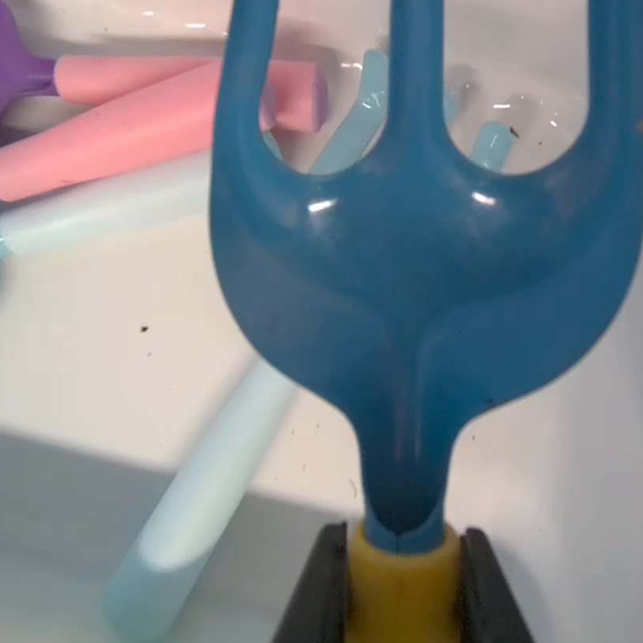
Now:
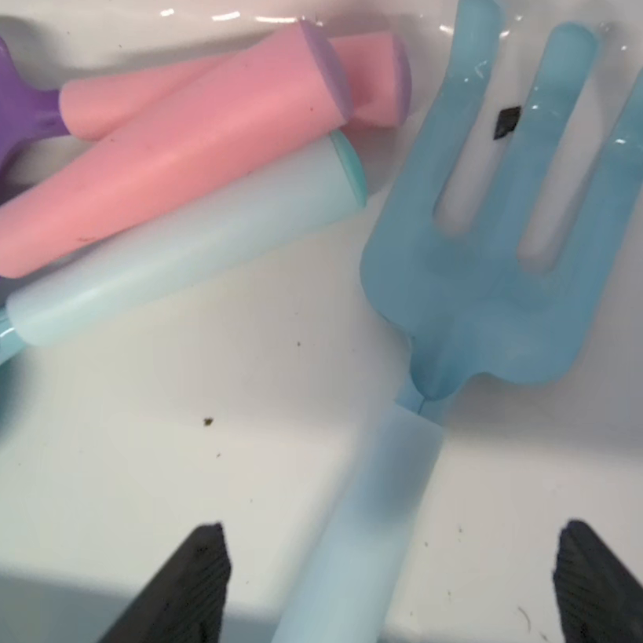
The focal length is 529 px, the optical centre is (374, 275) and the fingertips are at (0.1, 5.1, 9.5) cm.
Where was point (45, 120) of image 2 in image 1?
[39, 81]
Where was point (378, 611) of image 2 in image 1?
[248, 472]
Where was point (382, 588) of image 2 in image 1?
[254, 455]
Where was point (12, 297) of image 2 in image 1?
[3, 216]
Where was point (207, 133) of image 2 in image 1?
[167, 117]
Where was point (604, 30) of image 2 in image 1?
[465, 87]
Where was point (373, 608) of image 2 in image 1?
[245, 467]
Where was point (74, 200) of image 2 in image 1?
[63, 151]
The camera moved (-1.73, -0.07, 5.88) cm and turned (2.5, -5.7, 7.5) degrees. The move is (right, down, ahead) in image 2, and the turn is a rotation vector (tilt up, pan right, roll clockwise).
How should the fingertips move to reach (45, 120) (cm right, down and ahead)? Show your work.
Same point in image 1: (39, 81)
Lens distortion: small
With the camera's turn undone = (39, 81) rotated by (-2.5, 5.7, -7.5) degrees = (93, 156)
Parallax in x = 93 − 45 = 48 px
Pixels from centre = 93 − 374 = -281 px
Depth = (focal length × move right − pixels from centre × move ahead) ÷ parallax = (529 × (-1.73) − (-281) × 5.88) ÷ 48 = (-915.17 − (-1652.28)) ÷ 48 = 737.11 ÷ 48 = 15.4 cm
Right of the camera ≈ -9.6 cm
Down from the camera ≈ -4.2 cm
From the fingertips = (right, down, depth) − fingertips = (-9.6, -4.2, 15.4) − (0.1, 5.1, 9.5) = (-9.7, -9.3, 5.9) cm
Between the fingers? no
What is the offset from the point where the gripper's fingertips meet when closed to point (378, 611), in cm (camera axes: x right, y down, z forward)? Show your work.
Same point in image 1: (248, 472)
Lens distortion: small
With the camera's turn undone = (248, 472) rotated by (-2.5, 5.7, -7.5) degrees = (329, 507)
Parallax in y = 507 − 611 = -104 px
Pixels from centre = 507 − 275 = 232 px
Depth = (focal length × move down − pixels from centre × move ahead) ÷ parallax = (529 × (-0.07) − 232 × 5.88) ÷ (-104) = (-37.03 − 1364.16) ÷ (-104) = -1401.19 ÷ (-104) = 13.5 cm
Right of the camera ≈ 0.1 cm
Down from the camera ≈ 8.0 cm
From the fingertips = (right, down, depth) − fingertips = (0.1, 8.0, 13.5) − (0.1, 5.1, 9.5) = (0.0, 2.9, 4.0) cm
Between the fingers? no
